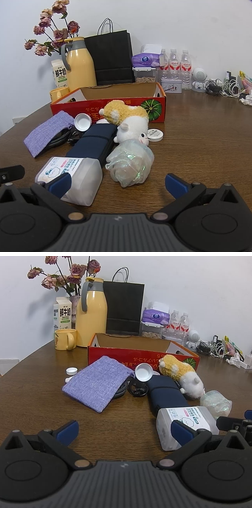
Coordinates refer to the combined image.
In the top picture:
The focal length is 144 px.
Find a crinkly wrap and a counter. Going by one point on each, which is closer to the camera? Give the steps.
Crinkly wrap: at (131, 166), depth ≈ 17.0 cm
Counter: at (205, 147), depth ≈ 25.7 cm
Comparison: 17.0 < 25.7
Closer to the camera: crinkly wrap
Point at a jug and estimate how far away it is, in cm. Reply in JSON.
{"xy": [79, 67], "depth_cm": 56.6}
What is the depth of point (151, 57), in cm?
56.5
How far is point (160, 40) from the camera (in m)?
0.620
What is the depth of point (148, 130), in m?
0.317
